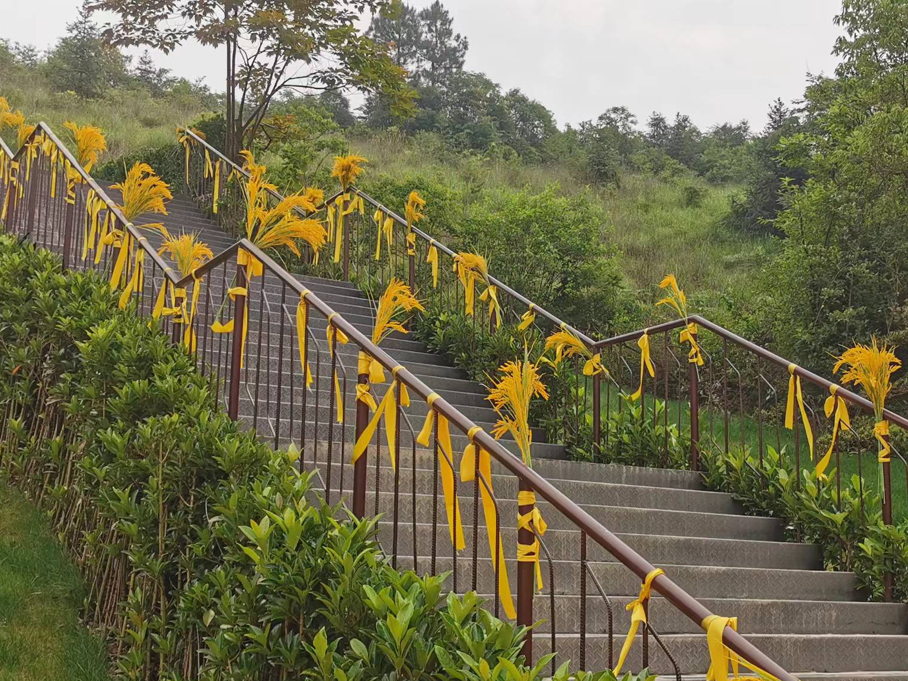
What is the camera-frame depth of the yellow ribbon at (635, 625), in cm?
268.4
